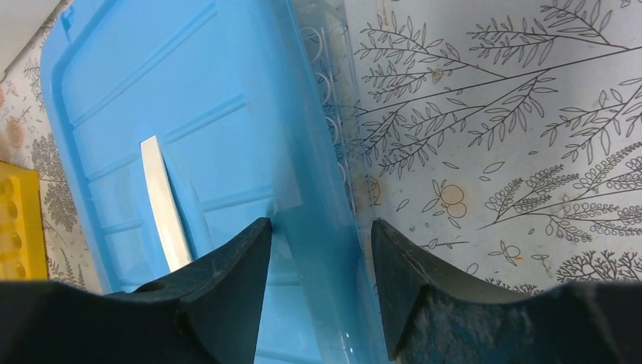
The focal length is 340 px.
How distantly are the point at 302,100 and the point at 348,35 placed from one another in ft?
0.198

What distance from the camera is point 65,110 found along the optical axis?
251 millimetres

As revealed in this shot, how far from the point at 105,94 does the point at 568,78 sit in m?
0.255

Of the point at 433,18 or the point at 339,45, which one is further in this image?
the point at 339,45

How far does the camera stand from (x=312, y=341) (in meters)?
0.154

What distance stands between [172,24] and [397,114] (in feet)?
0.398

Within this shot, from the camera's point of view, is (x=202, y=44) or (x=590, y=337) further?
(x=202, y=44)

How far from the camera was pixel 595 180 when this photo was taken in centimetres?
13.3

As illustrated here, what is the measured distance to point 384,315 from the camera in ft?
0.385

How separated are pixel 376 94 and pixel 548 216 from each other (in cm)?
9.5

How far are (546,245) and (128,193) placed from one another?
0.243 metres

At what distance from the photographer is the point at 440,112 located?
15.5 centimetres

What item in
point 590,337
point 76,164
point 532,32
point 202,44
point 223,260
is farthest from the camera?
point 76,164

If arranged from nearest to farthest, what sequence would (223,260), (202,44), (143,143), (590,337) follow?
(590,337) < (223,260) < (202,44) < (143,143)

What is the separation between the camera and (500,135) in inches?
5.74

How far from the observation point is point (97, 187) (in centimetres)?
24.8

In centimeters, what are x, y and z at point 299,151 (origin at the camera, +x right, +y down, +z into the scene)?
(-0.8, -1.2, 13.0)

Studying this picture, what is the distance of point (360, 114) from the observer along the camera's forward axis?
17.2cm

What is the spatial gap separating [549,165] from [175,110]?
0.184 meters

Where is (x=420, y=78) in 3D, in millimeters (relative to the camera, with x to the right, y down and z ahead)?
(46, -48, 156)

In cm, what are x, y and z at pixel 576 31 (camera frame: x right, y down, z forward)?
(9.9, -5.9, 12.9)

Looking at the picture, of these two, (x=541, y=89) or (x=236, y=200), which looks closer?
(x=541, y=89)

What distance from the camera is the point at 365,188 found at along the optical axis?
0.176m
